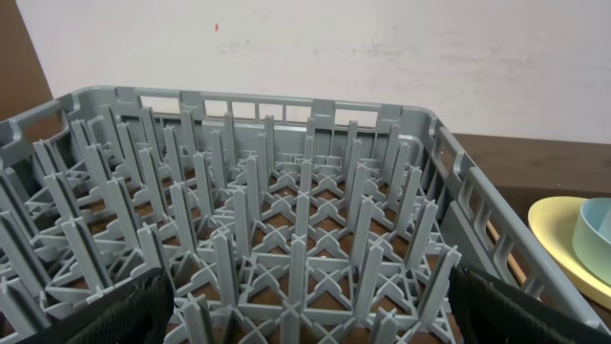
Query: Along the direction of approach, how far does the light blue bowl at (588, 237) lie ahead of the tips?
1: 35.3 centimetres
2: 50.4 centimetres
3: 24.8 centimetres
4: 17.4 centimetres
Result: 4: 17.4 centimetres
Query: Going 20 centimetres along the direction the fingers point: short of the yellow plate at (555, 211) still?
1: No
2: Yes
Result: 2: Yes
Query: lateral offset of the light blue bowl from the end effector's fingertips.
1: left by 27.7 centimetres
2: right by 27.7 centimetres
Result: 2: right by 27.7 centimetres
Query: How far to the left or right of where the gripper is pointing is the yellow plate?
1: right by 30.6 centimetres
2: left by 30.6 centimetres
Result: 1: right by 30.6 centimetres
